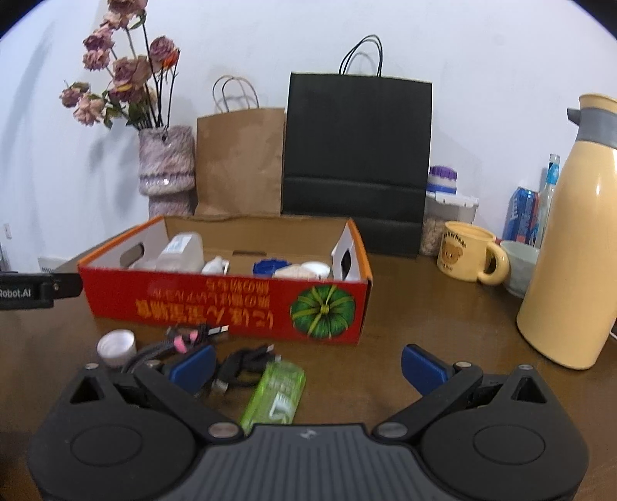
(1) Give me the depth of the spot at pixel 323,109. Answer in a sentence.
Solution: I'd estimate 43.0 cm.
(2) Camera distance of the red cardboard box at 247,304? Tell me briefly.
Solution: Depth: 25.7 cm.
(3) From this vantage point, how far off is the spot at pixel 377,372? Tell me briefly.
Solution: Estimated at 24.0 cm.
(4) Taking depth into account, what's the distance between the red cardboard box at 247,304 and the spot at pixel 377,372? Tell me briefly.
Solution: approx 13.2 cm
